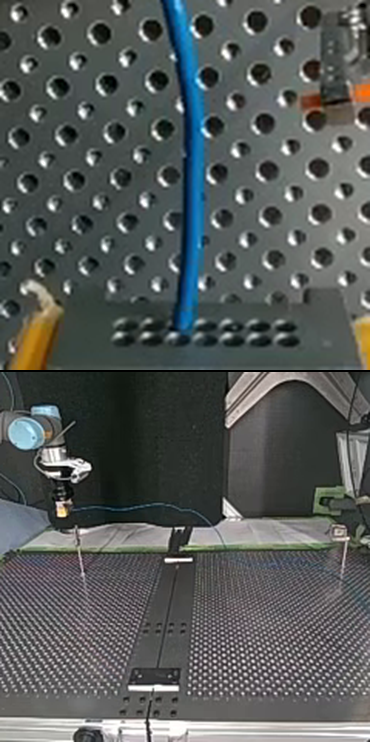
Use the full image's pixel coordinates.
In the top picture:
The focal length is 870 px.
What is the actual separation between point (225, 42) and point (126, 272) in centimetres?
11.0

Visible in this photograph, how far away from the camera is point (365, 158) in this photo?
0.349 metres

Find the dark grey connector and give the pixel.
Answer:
(202, 368)

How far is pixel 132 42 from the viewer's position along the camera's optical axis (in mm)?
338

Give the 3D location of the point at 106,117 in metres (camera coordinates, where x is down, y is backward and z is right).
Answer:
(-0.027, -0.352, -0.031)

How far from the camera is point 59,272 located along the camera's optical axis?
383mm

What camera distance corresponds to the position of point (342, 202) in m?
0.353

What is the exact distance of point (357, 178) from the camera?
348 mm

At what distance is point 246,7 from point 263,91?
0.033 meters

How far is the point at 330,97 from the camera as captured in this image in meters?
0.167

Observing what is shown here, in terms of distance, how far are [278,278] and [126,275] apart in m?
0.065

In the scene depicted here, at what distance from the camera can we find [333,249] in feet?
1.185

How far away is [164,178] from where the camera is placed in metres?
0.363

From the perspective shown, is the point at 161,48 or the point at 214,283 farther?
the point at 214,283

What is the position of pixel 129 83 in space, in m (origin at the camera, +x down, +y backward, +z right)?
(-0.040, -0.345, -0.022)

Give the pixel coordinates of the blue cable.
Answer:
[193,106]

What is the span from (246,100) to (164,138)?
37mm
